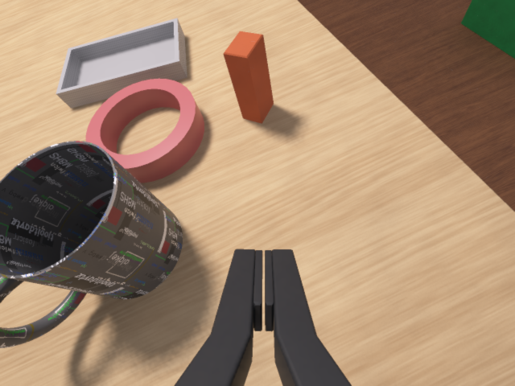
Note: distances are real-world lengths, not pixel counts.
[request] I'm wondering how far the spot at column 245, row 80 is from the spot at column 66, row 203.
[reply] 16 centimetres
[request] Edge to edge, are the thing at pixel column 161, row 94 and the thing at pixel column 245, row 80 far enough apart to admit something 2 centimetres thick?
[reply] yes
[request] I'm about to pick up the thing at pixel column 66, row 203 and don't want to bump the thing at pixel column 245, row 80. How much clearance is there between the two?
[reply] 11 centimetres
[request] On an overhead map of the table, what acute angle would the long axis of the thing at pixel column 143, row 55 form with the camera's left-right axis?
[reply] 10°
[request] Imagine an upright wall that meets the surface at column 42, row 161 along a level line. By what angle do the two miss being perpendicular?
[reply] 90°
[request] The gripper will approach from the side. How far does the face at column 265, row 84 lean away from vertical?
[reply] 0°
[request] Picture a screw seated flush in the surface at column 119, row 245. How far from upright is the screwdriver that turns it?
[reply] 90°
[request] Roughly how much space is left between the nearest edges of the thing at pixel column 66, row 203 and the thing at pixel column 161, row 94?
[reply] 2 centimetres
